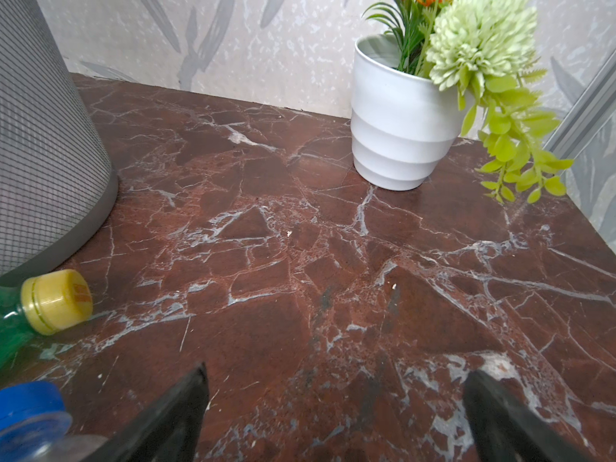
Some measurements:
Question: Coming at the vase at (407, 118) from the side opposite the green bottle at (42, 307): is that the right or left in the camera image?
a: left
b: right
Answer: b

Question: Would it be incorrect to say the vase at (407, 118) sits farther from the lens than the green bottle at (42, 307)?
a: yes
b: no
Answer: b

Question: If you pan a magnifier downward starting at the photo's top edge, which of the vase at (407, 118) or the green bottle at (42, 307) does it pass over first?
a: the vase
b: the green bottle
Answer: a

Question: Which side of the green bottle at (42, 307), right or left in the camera view, faces away from the vase at (407, 118)?
a: left
b: right
Answer: a

